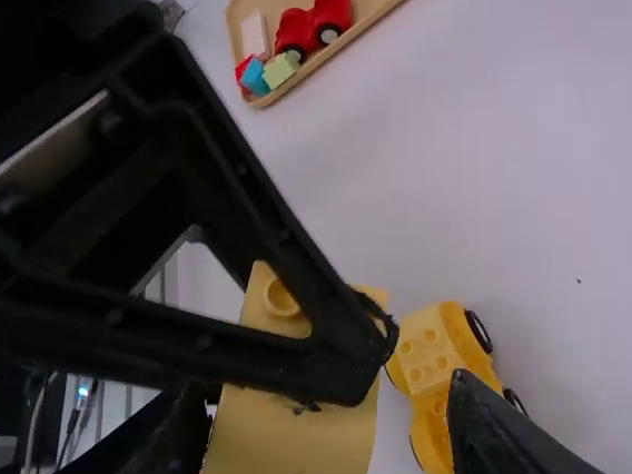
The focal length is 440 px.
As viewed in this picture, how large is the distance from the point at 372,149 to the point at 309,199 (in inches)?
2.79

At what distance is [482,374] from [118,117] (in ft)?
0.726

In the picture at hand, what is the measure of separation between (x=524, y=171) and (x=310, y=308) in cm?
25.4

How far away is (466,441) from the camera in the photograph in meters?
0.081

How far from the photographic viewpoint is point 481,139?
316mm

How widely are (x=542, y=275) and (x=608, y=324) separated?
0.042 meters

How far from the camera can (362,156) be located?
37.9 cm

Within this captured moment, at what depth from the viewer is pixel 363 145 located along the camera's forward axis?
38.3cm

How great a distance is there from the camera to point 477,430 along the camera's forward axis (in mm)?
74

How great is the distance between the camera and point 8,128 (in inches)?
2.76

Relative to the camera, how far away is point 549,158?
0.922 ft

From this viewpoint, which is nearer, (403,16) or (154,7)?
(154,7)

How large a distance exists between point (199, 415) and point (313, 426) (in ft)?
0.085

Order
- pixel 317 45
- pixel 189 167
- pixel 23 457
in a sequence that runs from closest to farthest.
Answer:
pixel 189 167, pixel 317 45, pixel 23 457

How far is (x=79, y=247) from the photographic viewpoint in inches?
3.18

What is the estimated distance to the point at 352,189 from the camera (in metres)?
0.371

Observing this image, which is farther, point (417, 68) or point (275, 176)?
point (275, 176)

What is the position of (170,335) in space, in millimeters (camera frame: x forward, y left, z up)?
(74, 24, -17)

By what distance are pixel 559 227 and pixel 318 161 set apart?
21.6 centimetres

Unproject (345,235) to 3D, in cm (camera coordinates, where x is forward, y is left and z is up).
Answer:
(35.5, -2.4, 0.1)

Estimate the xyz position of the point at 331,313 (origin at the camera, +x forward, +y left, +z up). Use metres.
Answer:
(0.084, -0.003, -0.015)

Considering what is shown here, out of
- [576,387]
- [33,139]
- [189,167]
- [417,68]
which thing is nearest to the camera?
[33,139]

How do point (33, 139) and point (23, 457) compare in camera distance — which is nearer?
point (33, 139)
